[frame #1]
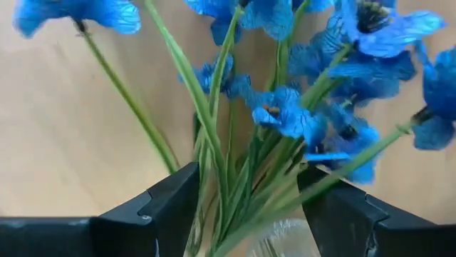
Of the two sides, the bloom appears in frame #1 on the left.
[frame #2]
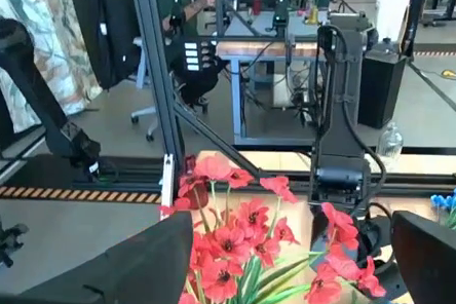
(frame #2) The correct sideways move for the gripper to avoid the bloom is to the left.
